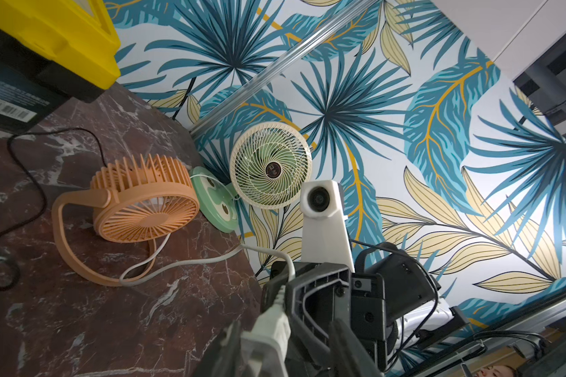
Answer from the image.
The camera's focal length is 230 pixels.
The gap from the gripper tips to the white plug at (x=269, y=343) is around 0.8 cm.
